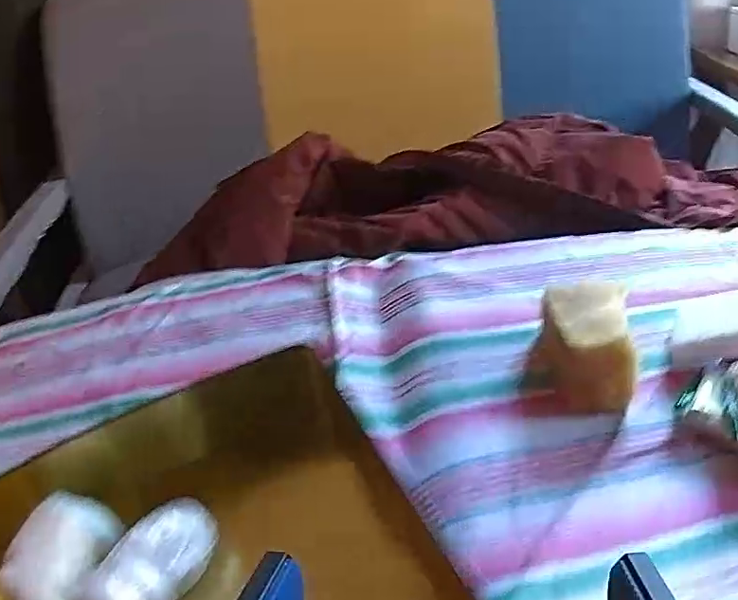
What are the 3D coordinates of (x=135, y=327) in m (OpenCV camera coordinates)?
(-0.194, 0.016, 0.456)

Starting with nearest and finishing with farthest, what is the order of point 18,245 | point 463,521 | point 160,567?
point 160,567
point 463,521
point 18,245

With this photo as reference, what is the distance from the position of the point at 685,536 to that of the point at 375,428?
18.5cm

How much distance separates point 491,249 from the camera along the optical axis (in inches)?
18.69

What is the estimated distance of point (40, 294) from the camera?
983 mm

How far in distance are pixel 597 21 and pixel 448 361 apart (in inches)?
31.22

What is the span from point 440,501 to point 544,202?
1.167 ft

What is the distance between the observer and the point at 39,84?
919 millimetres

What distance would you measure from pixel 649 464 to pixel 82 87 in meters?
0.99

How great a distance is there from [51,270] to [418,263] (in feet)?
2.73

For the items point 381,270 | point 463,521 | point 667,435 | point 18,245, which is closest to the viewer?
point 463,521

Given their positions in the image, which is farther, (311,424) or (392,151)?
(392,151)

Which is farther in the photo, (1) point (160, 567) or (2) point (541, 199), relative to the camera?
(2) point (541, 199)

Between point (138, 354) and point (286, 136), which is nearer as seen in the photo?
point (138, 354)

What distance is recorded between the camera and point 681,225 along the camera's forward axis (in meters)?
0.51

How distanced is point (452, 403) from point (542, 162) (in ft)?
1.12

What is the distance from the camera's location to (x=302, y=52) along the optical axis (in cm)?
87.0

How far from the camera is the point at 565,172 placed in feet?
1.85

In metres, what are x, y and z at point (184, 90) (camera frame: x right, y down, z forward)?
(-0.307, -0.349, 0.882)

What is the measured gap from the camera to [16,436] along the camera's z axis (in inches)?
14.79

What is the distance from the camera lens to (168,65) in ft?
2.84

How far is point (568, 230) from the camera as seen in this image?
0.54 metres

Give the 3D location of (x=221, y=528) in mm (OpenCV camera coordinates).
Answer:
(-81, 117, 285)
